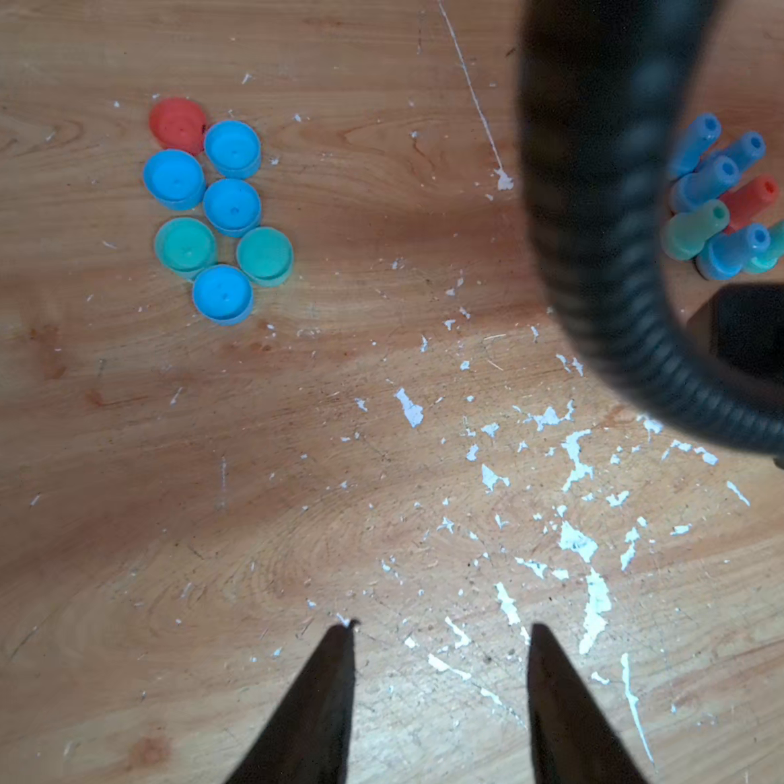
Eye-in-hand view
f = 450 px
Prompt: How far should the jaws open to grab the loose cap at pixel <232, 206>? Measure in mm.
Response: 26 mm.

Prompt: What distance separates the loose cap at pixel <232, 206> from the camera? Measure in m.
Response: 0.225 m.

